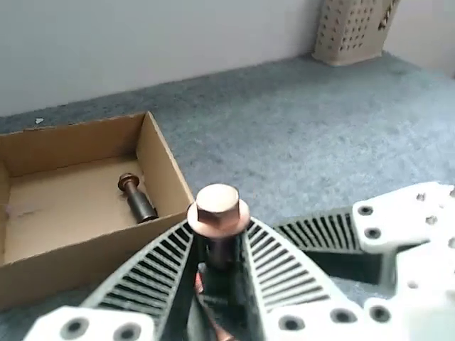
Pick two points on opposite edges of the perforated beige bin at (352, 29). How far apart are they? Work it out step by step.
Actual span ≈ 13.0 cm
Edges: (316, 33), (387, 33)
Span in pixels = 387 - 316 = 71 px
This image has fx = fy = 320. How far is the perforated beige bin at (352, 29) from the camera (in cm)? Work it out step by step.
Depth = focal length · actual span / span in pixels = 320 · 13.0 / 71 = 58.6 cm
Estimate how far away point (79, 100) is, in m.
0.448
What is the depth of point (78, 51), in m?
0.412
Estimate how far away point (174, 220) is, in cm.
24.3
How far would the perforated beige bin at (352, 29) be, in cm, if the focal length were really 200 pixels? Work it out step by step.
Depth = focal length · actual span / span in pixels = 200 · 13.0 / 71 = 36.6 cm
